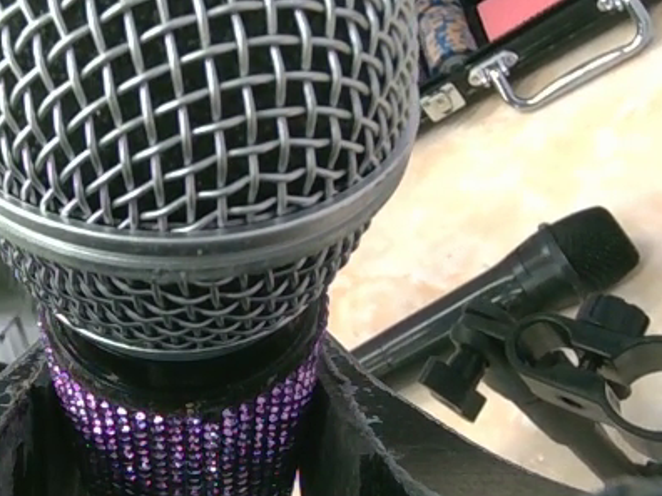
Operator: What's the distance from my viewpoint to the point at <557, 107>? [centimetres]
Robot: 53.7
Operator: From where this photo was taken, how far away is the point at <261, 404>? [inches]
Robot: 4.0
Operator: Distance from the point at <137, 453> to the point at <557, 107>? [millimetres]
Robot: 490
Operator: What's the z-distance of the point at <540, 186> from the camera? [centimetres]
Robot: 50.7
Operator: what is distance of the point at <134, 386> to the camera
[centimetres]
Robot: 9.3
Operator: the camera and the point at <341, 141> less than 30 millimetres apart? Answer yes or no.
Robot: no
